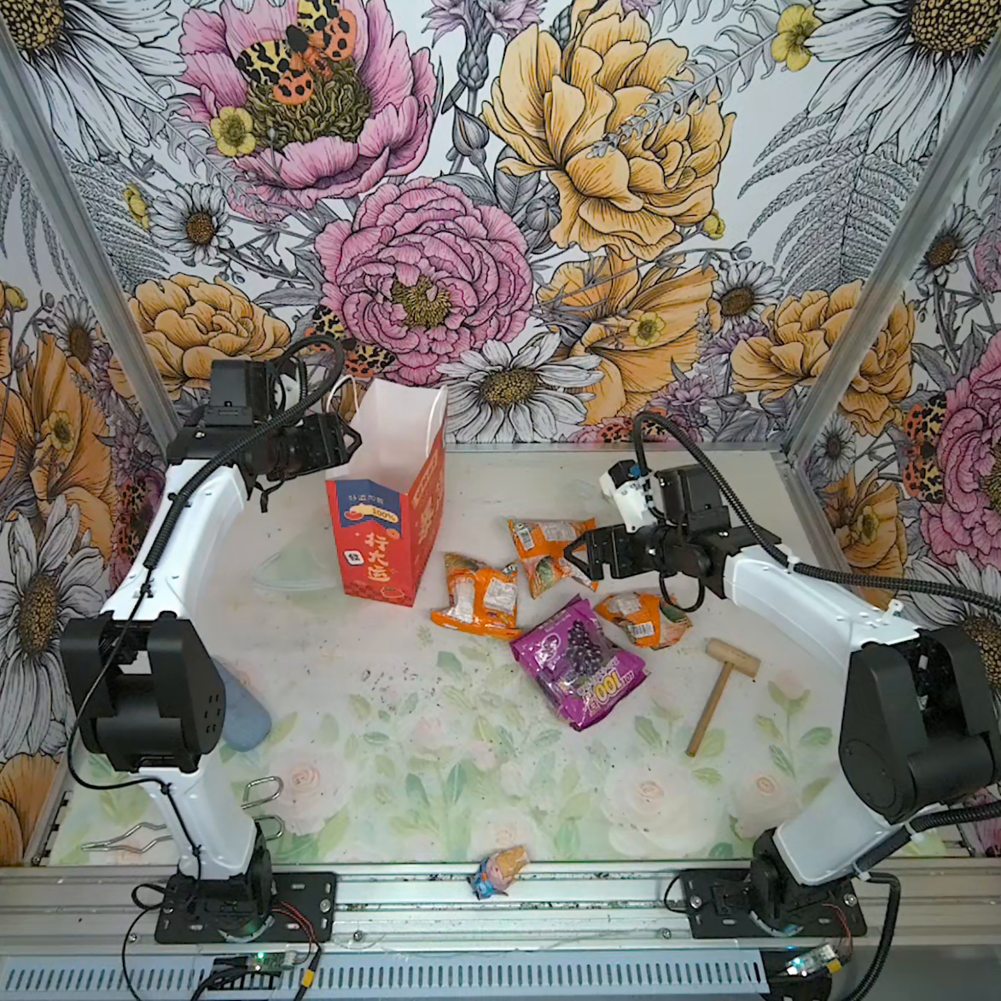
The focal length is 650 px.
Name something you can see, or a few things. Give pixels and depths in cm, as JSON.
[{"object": "wooden mallet", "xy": [733, 658], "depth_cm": 94.2}]
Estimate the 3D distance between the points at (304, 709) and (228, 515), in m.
0.41
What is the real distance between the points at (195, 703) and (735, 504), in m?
0.51
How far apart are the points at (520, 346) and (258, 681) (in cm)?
67.9
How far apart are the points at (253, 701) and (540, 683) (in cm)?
40.0
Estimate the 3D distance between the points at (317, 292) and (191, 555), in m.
0.62
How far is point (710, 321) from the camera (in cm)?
107.0
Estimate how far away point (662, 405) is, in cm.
121.5
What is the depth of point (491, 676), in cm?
94.4
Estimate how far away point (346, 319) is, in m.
1.06
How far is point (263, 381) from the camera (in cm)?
70.7
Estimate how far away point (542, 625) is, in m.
0.92
